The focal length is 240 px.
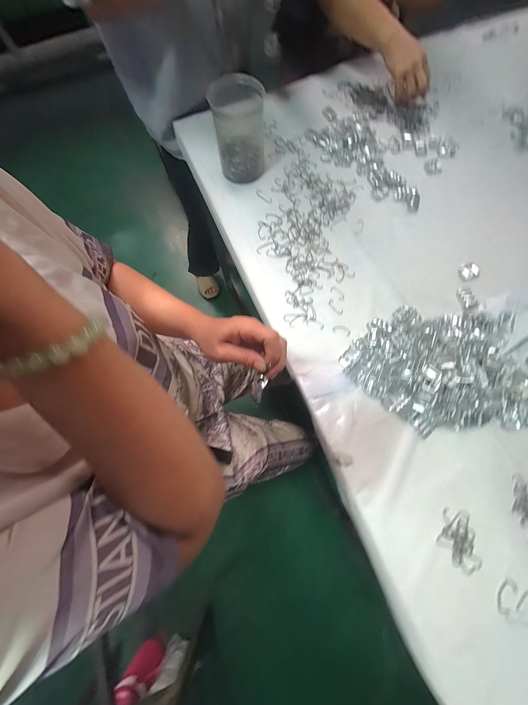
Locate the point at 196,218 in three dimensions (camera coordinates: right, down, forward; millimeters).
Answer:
(-324, -643, 1155)

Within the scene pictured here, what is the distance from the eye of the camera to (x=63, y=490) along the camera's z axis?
0.159m

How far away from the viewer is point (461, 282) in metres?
0.468

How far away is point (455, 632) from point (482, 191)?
2.525 ft

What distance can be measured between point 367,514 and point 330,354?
251 mm

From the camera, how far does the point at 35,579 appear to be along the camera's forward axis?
0.127m

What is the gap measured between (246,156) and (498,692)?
3.055 ft

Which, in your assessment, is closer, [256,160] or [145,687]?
[256,160]

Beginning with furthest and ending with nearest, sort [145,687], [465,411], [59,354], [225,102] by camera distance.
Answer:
[145,687]
[225,102]
[465,411]
[59,354]

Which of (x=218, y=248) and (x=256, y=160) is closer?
(x=256, y=160)

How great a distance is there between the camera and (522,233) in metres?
0.488

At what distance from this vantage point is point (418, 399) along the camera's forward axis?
391mm

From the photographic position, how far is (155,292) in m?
0.354

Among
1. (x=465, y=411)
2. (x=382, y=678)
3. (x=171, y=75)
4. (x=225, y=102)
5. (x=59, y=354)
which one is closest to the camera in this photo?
(x=59, y=354)

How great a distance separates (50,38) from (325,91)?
224.7 centimetres

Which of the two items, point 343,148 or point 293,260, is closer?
point 293,260

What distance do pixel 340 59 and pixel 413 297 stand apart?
27.58 inches

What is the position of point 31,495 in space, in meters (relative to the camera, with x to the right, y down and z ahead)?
(-0.143, 0.088, 0.148)

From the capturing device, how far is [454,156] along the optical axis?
551 mm

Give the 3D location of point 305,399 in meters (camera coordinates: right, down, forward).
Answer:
(0.072, 0.082, 0.418)

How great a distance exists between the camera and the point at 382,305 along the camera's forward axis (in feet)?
1.497

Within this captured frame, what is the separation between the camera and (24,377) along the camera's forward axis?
106 mm

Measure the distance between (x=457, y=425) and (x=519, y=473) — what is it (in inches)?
4.33
